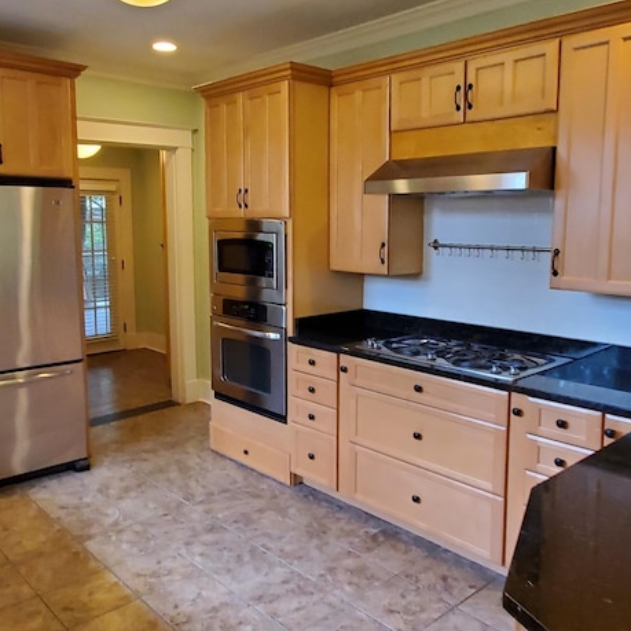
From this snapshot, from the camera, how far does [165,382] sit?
19.2ft

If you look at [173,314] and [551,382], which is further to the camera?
[173,314]

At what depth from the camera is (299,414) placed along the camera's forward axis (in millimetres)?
3495

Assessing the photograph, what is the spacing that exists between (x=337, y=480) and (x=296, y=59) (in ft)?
8.63

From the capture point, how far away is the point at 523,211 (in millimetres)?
3051

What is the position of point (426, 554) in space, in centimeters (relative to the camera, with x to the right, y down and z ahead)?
(50, 109, 293)

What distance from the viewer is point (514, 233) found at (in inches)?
122

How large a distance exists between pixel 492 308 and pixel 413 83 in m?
1.19

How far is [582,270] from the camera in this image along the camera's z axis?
2.58 m

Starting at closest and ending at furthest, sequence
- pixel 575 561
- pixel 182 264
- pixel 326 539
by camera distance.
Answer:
pixel 575 561 < pixel 326 539 < pixel 182 264

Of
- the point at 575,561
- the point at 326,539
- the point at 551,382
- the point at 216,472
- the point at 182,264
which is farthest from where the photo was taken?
the point at 182,264

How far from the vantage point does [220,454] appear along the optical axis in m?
4.08

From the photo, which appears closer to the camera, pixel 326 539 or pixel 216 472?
pixel 326 539

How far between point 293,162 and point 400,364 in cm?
123

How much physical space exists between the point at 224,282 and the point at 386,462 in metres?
1.46

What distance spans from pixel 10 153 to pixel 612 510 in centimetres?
330

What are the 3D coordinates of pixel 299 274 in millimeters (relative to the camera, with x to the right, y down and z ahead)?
(-91, -228, 3454)

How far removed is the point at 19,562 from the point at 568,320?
2716mm

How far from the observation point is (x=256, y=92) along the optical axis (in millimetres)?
3453

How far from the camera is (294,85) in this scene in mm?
3288

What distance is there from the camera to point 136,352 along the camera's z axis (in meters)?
7.14

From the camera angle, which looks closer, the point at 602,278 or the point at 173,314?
the point at 602,278

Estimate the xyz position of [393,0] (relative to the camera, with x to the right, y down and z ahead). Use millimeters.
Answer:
(398, -1601, 3164)
